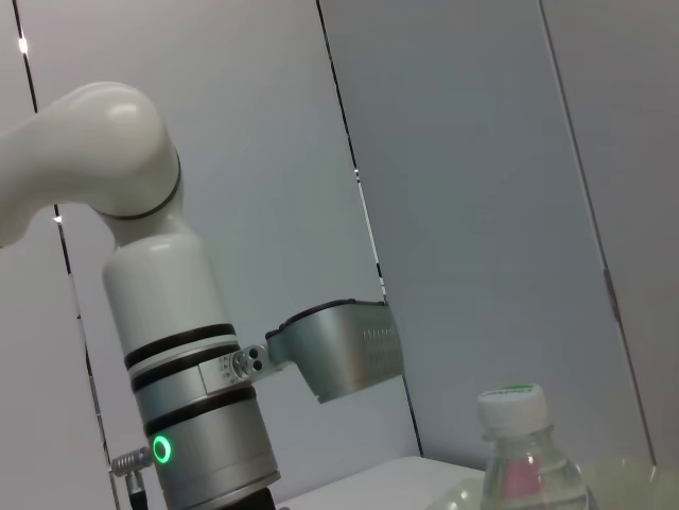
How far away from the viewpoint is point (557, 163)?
23.80 inches

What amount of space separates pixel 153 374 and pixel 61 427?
1.627 feet

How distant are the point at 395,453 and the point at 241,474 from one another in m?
0.631

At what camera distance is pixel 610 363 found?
59.3cm

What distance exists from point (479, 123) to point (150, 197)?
43.8 centimetres

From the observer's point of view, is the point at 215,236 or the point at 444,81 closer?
the point at 444,81

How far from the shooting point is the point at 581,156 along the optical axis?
1.897 ft

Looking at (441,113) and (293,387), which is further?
(293,387)

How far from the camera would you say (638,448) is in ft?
1.913

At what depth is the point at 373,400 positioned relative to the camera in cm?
91.0

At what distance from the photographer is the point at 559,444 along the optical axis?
0.670 m

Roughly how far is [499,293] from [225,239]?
0.366 meters

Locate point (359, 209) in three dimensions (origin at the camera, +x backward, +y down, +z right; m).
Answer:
(-0.943, -0.068, 0.019)

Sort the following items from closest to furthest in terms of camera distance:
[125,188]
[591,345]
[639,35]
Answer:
[125,188], [639,35], [591,345]

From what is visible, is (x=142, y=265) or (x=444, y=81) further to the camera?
(x=444, y=81)

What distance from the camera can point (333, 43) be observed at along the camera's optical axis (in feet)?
3.093

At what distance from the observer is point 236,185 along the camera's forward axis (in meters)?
0.872

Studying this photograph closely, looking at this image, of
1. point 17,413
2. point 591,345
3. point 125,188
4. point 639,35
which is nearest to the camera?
point 125,188

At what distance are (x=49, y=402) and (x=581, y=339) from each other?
0.587m

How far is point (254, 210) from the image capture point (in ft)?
2.881

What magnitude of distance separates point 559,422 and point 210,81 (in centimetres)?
61.4

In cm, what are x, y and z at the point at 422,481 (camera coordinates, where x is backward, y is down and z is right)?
(-78.7, 27.4, 9.3)

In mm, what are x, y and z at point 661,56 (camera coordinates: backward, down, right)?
(-495, -152, 241)
